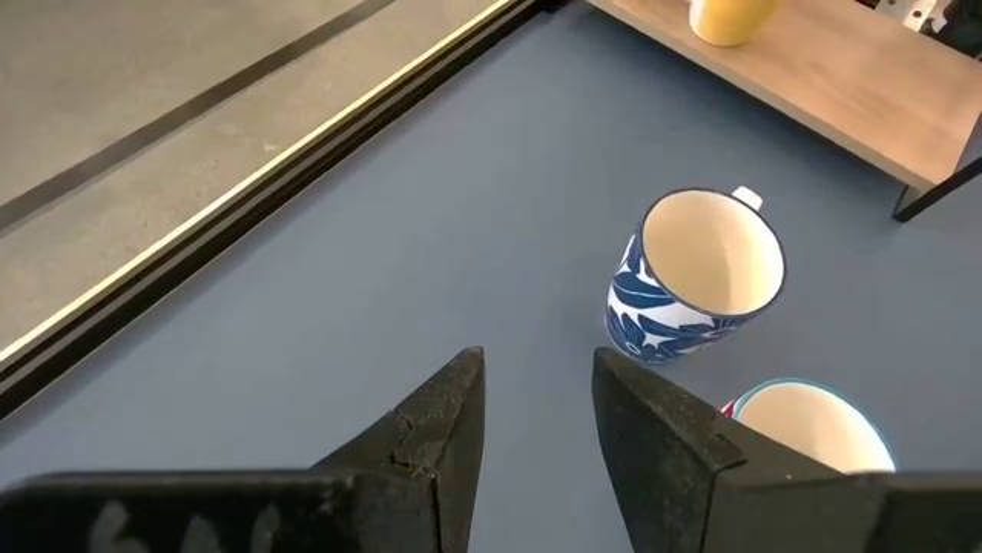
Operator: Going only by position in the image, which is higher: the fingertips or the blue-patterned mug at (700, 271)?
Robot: The blue-patterned mug at (700, 271).
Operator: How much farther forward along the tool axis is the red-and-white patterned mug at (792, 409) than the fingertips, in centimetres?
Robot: 12.3 centimetres.
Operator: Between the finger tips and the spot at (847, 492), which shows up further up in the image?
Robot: The finger tips.
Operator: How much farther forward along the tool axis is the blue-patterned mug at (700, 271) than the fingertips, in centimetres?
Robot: 19.9 centimetres.
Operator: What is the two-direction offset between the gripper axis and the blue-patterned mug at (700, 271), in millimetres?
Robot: 118 millimetres right, then 45 millimetres down.
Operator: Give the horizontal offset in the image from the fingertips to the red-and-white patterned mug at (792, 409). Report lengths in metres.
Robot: 0.144 metres right.
